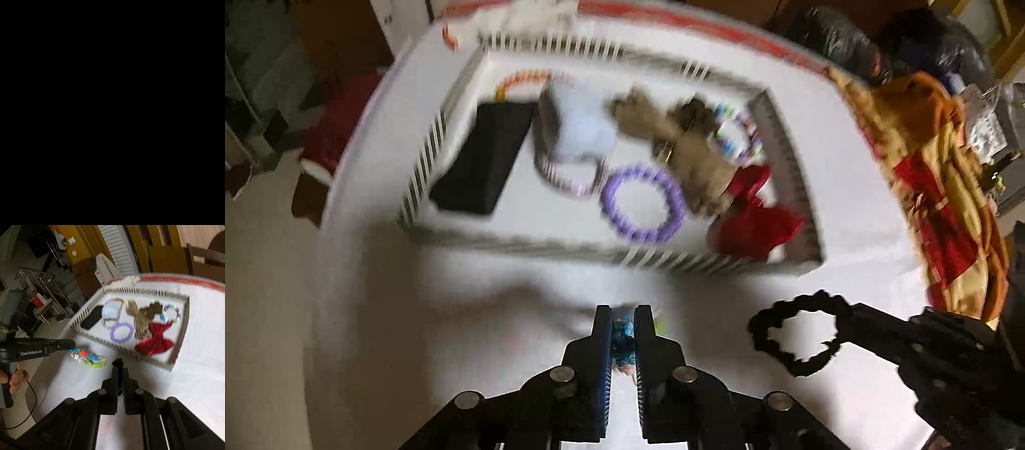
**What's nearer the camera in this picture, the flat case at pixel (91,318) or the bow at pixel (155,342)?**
bow

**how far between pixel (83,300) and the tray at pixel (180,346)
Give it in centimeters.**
248.6

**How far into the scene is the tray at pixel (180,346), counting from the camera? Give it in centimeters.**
17.1

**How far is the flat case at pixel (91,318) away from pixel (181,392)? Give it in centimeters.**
31.5

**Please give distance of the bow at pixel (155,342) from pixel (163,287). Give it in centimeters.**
29.1

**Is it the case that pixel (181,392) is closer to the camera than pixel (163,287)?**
yes

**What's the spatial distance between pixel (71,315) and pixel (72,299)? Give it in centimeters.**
41.8

